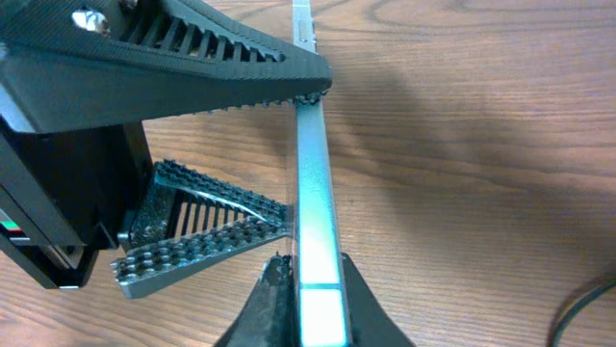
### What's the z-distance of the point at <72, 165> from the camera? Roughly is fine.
9 centimeters

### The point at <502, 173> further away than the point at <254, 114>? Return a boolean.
false

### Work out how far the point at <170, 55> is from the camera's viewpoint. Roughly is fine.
6 centimeters

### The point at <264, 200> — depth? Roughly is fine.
16 centimeters

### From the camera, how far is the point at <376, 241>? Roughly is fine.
30 centimeters

